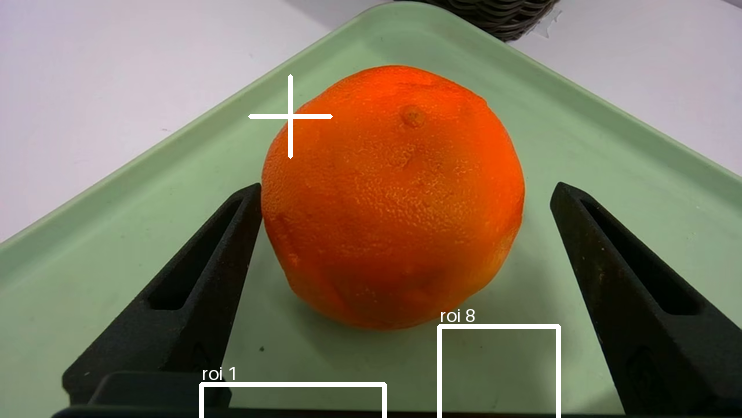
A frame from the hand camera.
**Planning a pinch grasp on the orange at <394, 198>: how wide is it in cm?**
About 6.3 cm.

